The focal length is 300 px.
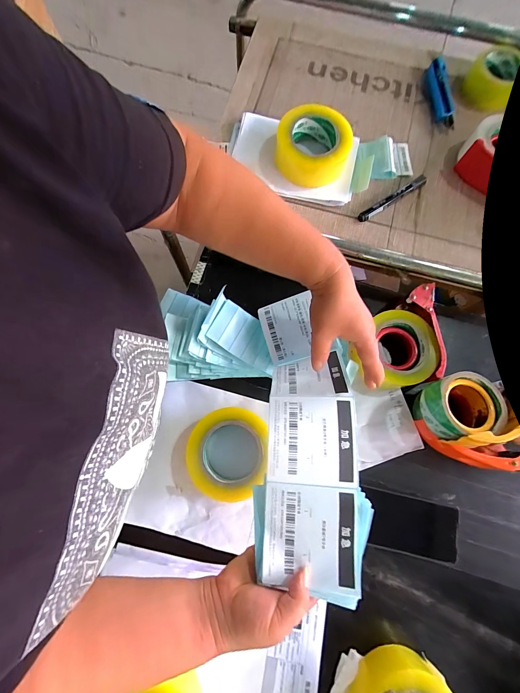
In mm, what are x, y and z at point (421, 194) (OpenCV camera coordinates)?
(288, -272, 533)

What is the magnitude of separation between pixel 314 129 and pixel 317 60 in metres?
0.212

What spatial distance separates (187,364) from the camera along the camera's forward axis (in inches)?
18.18

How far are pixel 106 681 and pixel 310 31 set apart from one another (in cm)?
106.0

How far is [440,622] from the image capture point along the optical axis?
1.320 feet

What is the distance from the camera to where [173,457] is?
428 millimetres

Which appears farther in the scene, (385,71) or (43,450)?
(385,71)

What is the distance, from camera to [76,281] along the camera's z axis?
17.3 centimetres

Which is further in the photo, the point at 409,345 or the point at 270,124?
the point at 270,124

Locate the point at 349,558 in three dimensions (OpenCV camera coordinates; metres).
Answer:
(0.094, 0.223, 0.314)

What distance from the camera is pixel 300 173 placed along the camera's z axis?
0.511m

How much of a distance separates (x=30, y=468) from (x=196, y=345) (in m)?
0.289

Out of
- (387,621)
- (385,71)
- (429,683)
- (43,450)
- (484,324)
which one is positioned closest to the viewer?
(43,450)

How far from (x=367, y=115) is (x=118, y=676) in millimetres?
877

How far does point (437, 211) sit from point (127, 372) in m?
0.578

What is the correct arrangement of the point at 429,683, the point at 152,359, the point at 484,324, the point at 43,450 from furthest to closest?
1. the point at 484,324
2. the point at 429,683
3. the point at 152,359
4. the point at 43,450

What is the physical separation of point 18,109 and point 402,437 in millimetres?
517

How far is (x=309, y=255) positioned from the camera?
12.15 inches

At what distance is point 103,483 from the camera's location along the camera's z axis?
0.718 feet

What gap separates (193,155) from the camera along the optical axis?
28.8cm

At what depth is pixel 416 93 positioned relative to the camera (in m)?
0.594

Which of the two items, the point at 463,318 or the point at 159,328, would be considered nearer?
the point at 159,328

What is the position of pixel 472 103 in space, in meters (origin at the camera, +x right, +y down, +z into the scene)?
(0.424, -0.483, 0.595)
